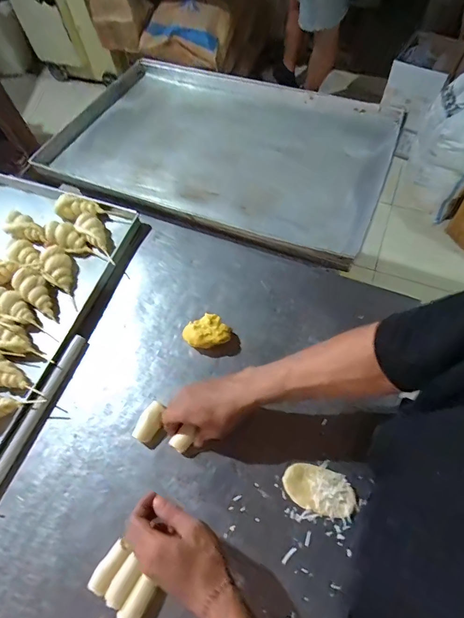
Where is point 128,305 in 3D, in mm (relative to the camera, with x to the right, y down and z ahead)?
(-186, -5, 662)

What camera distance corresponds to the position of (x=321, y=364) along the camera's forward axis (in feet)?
1.391

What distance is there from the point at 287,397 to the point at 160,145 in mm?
644

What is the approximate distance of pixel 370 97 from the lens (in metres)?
2.112

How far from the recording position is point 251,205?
736mm

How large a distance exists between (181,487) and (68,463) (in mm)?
174

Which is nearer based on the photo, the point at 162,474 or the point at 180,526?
the point at 180,526

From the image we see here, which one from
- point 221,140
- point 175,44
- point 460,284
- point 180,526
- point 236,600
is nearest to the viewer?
point 236,600

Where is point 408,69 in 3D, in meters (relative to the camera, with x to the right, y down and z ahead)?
(0.739, -1.003, 1.541)

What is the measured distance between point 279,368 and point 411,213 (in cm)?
154.5

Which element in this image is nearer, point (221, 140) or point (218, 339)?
point (218, 339)

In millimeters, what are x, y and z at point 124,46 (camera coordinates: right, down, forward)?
(-589, -1432, 2007)

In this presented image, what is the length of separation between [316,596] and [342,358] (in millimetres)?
302

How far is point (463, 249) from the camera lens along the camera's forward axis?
161.3cm

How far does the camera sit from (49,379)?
0.583 m

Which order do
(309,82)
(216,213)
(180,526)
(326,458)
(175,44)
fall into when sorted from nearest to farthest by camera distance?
(180,526) < (326,458) < (216,213) < (175,44) < (309,82)

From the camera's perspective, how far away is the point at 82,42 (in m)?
2.093

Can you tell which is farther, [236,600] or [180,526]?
[180,526]

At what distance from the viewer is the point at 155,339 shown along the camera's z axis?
625mm

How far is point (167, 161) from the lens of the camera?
31.35 inches

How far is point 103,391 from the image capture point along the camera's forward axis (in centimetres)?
59.6

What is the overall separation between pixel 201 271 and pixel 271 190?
0.778ft

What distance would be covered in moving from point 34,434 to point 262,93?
876 millimetres
